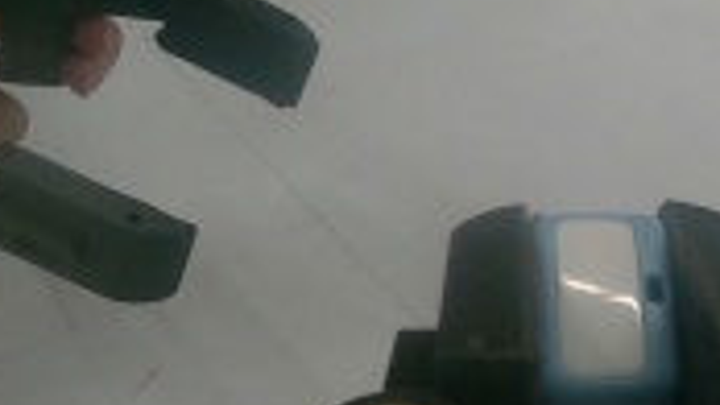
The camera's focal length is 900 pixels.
The spot at pixel (6, 349) has a depth from the camera of 31.5 cm.
The range from the camera to the spot at pixel (713, 6) is 44.2 cm.
Measured from the camera, the closer of the spot at pixel (639, 138) and the spot at pixel (556, 340) is the spot at pixel (556, 340).
The vector from the spot at pixel (6, 349) to the spot at pixel (196, 353) has a length of 6.4 cm.
From the viewpoint of this photo, the spot at pixel (130, 402) is 28.6 cm away.
